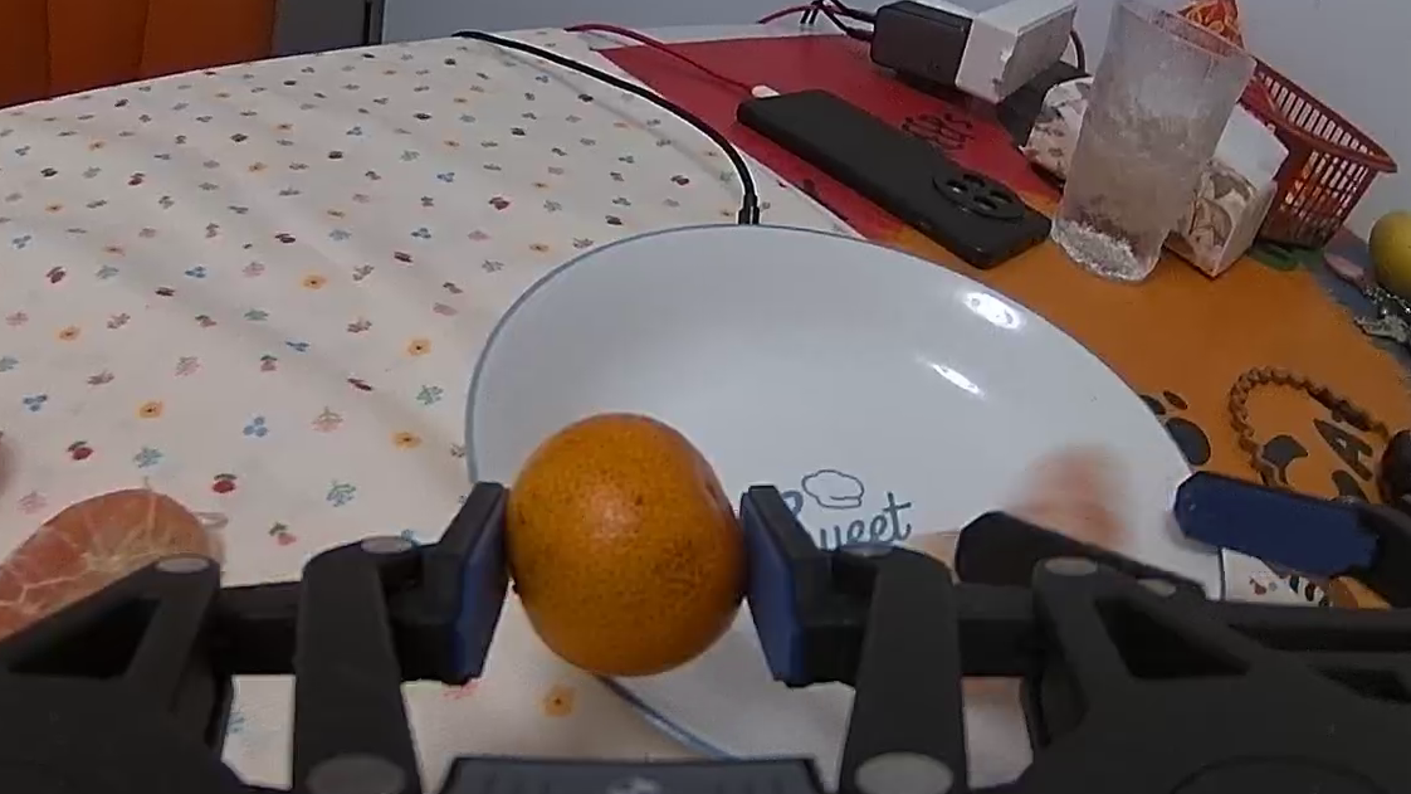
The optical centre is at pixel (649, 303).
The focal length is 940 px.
Prompt: I need the 3D location of the peeled pomelo segment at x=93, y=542 in the camera's coordinate frame (x right, y down, z forward). What is it in metres?
Response: (-0.125, 0.060, 0.186)

